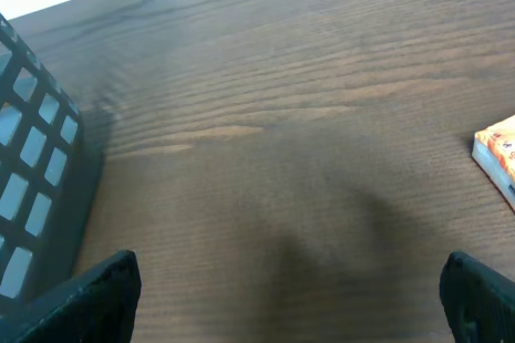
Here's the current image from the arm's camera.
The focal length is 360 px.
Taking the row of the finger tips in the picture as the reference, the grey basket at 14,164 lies above it.
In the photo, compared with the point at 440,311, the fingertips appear higher.
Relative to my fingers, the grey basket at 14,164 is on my left.
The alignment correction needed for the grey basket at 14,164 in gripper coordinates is 0.159 metres to the left and 0.030 metres down.
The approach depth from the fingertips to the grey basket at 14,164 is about 0.112 metres.
